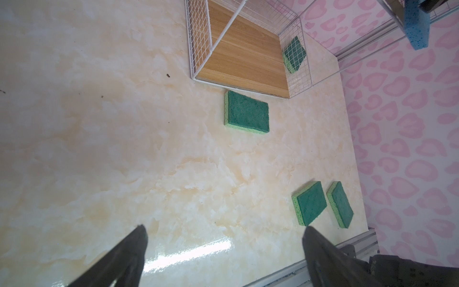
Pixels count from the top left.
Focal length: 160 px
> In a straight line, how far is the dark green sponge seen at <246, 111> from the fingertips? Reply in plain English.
The fingertips are 28.4 cm from the dark green sponge seen at <246, 111>.
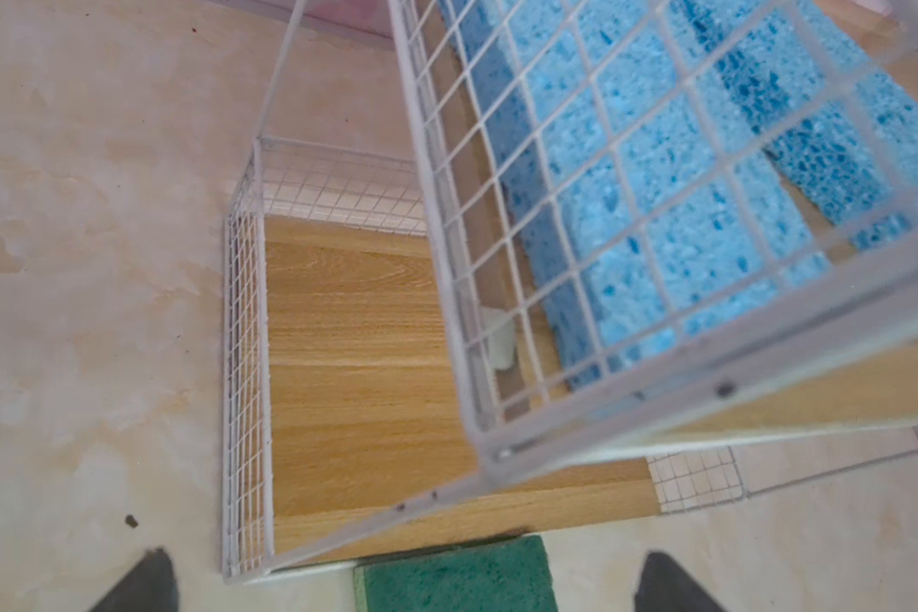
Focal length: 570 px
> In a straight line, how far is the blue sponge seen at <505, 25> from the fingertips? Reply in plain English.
The fingertips are 10.4 cm from the blue sponge seen at <505, 25>.
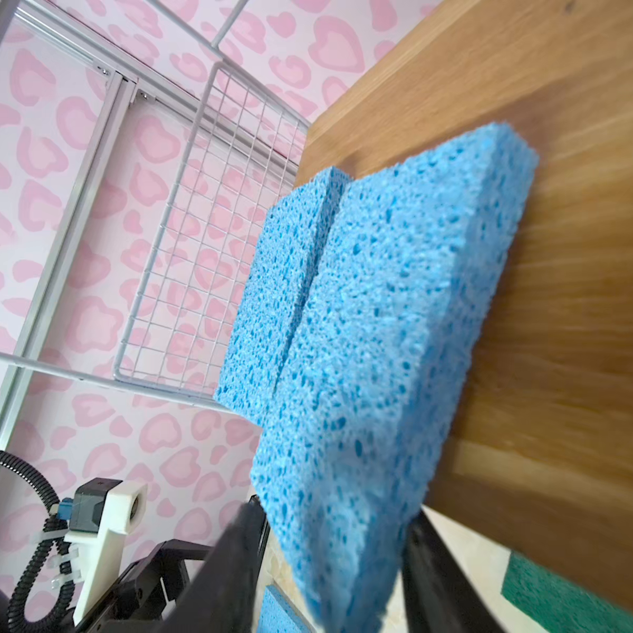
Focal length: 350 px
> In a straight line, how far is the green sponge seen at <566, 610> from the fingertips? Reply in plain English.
The fingertips are 26.5 cm from the green sponge seen at <566, 610>.
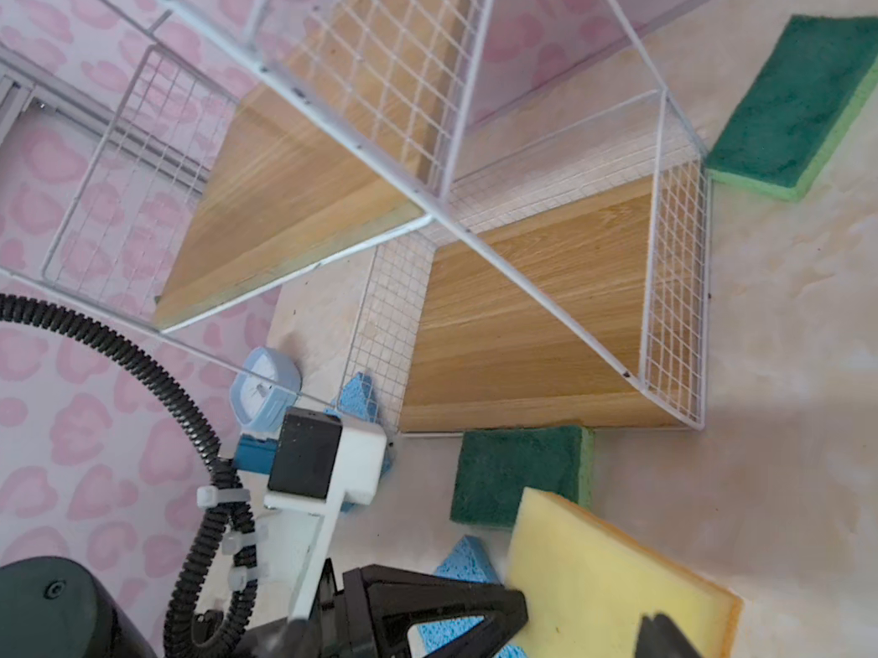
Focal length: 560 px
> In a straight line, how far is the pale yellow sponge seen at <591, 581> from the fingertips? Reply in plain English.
The fingertips are 16.6 cm from the pale yellow sponge seen at <591, 581>.
